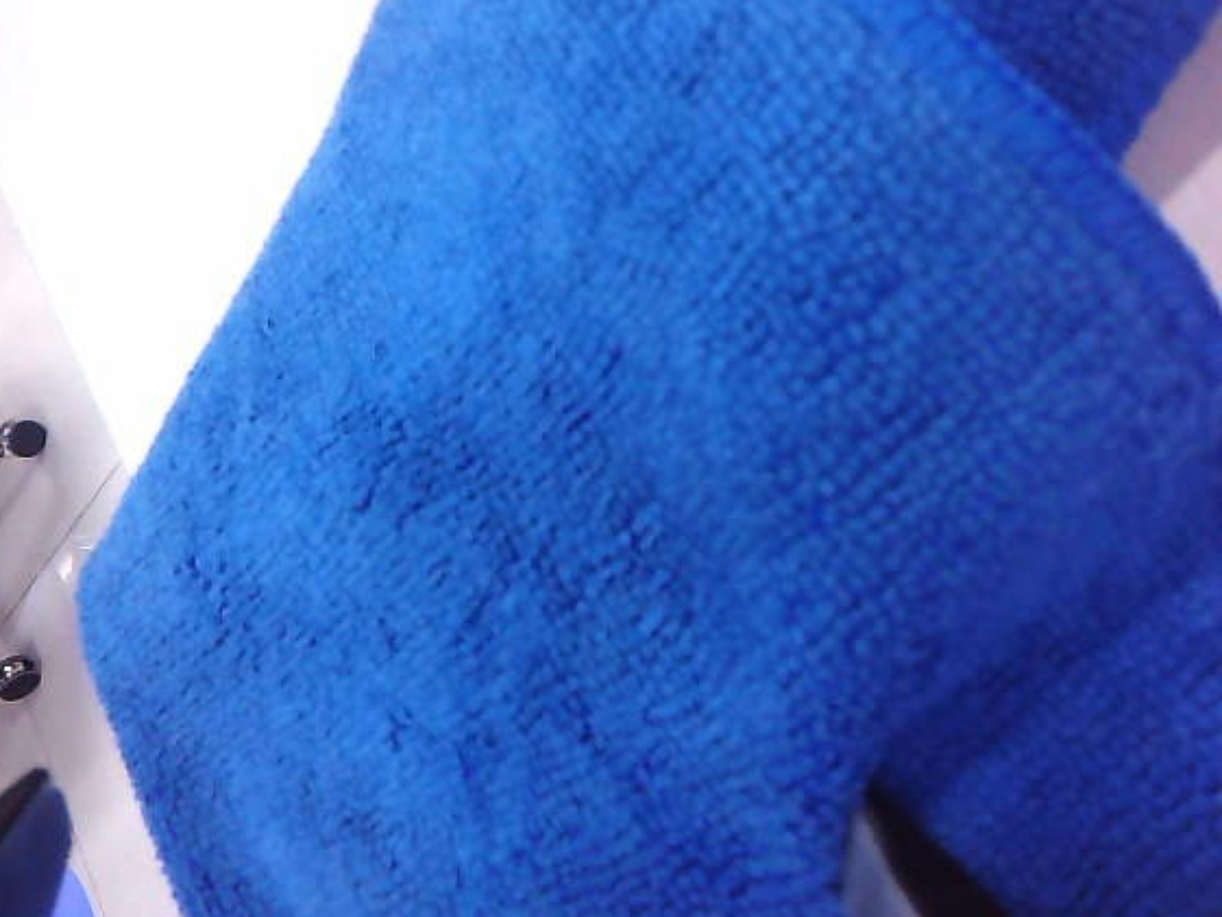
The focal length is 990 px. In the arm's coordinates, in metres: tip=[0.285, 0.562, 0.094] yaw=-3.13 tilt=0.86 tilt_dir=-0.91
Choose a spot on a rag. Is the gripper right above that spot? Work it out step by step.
Rag: at (656, 465)
Where the gripper would land: (561, 738)
Error right in the image ≈ 0.013 m
Error up in the image ≈ 0.031 m
Image right, in the arm's axes = (cos(yaw), sin(yaw)) = (cos(-3.13), sin(-3.13)) = (-1.000, -0.012)
Image up, in the arm's axes = (-sin(yaw), cos(yaw)) = (0.012, -1.000)
Move = error right × image right + error up × image up = 0.013 × (-1.000, -0.012) + 0.031 × (0.012, -1.000) = (-0.013, -0.031) m
New position = tip + move = (0.285, 0.562) + (-0.013, -0.031) = (0.272, 0.531) m
Distance to move = √((-0.013)² + (-0.031)²) = 0.034 m
Lined up (within 0.02 m)? 0.034 ≥ 0.02, so no
